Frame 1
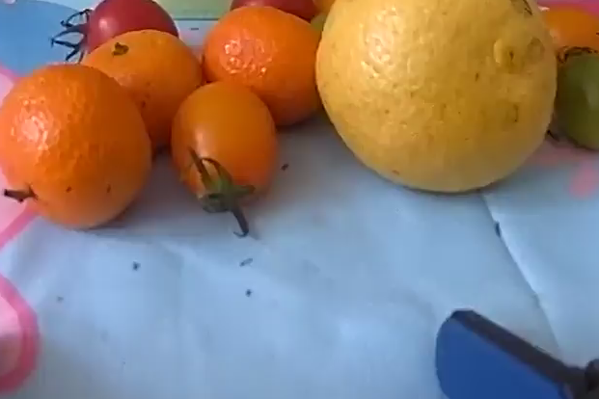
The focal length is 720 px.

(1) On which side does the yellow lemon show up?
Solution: right
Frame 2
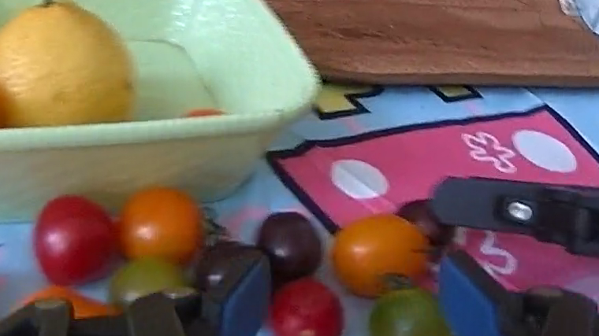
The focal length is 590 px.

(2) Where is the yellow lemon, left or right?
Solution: left
